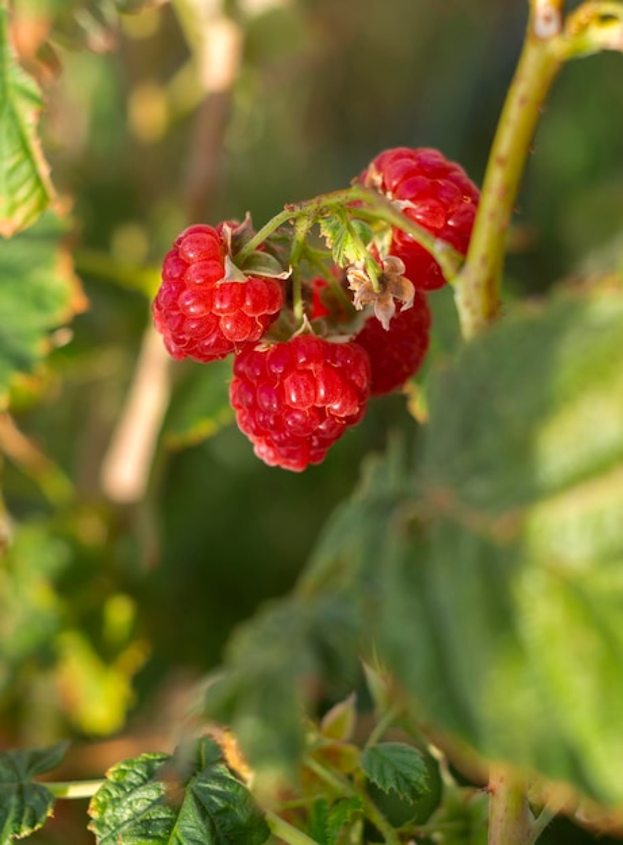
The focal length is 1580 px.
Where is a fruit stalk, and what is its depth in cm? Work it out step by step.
Position in the image: (506, 176)
Endpoints: (465, 338), (541, 8)
Size in the image = sqrt((541 - 465)**2 + (338 - 8)**2) = 339 px
Actual size ~ 4.3 cm
Distance = focal length * actual size / size in the image = 1580 * 4.3 / 339 = 20.0 cm
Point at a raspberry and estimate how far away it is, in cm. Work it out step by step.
Position in the image: (425, 205)
Endpoints: (410, 149), (443, 284)
Size in the image = sqrt((443 - 410)**2 + (284 - 149)**2) = 139 px
Actual size ~ 2.0 cm
Distance = focal length * actual size / size in the image = 1580 * 2.0 / 139 = 22.7 cm
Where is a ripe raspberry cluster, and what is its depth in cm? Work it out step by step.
Position in the image: (334, 336)
Endpoints: (231, 382), (477, 196)
Size in the image = sqrt((477 - 231)**2 + (382 - 196)**2) = 308 px
Actual size ~ 4.3 cm
Distance = focal length * actual size / size in the image = 1580 * 4.3 / 308 = 22.1 cm
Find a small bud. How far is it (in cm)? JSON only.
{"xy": [385, 290], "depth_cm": 20.9}
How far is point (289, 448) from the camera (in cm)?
22.1
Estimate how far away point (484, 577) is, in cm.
17.4
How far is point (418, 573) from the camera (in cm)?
17.7
